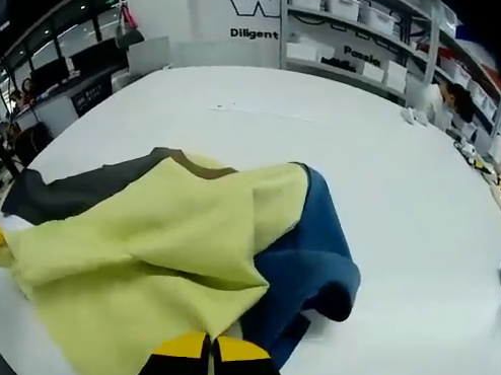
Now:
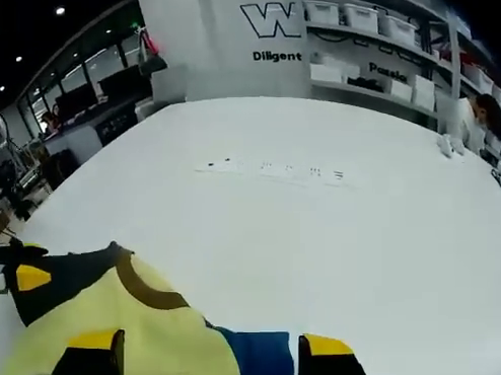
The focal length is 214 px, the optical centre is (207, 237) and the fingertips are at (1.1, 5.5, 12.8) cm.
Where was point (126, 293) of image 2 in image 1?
[187, 173]
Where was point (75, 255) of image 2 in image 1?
[112, 166]
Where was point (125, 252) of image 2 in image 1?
[174, 150]
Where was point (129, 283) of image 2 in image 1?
[188, 166]
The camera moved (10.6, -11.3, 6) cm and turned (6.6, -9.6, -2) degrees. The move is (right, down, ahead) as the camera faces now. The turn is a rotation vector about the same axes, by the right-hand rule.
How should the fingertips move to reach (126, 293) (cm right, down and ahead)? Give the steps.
In image 1: (187, 173)
Lens distortion: small
Corrected for the turn = (187, 173) rotated by (-6.6, 9.6, 2) degrees = (225, 199)
Disparity in x = 225 - 126 = 99 px
Pixels from centre = 225 - 207 = 18 px
Depth = (focal length * move right - pixels from centre * move ahead) / disparity = (214 * 10.6 - 18 * 6) / 99 = (2268.4 - 108) / 99 = 2160.4 / 99 = 21.8 cm
Right of the camera ~ -8.9 cm
Down from the camera ~ 6.1 cm
Offset = (right, down, depth) - fingertips = (-8.9, 6.1, 21.8) - (1.1, 5.5, 12.8) = (-10.0, 0.6, 9.0) cm
Between the fingers? no
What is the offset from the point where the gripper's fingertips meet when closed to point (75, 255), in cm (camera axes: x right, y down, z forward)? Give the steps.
In image 1: (112, 166)
Lens distortion: too large to triangulate
Depth by eye ~ 28.5 cm
Right of the camera ~ -20.4 cm
Down from the camera ~ 2.8 cm
Offset = (right, down, depth) - fingertips = (-20.4, 2.8, 28.5) - (1.1, 5.5, 12.8) = (-21.5, -2.7, 15.7) cm
Between the fingers? no
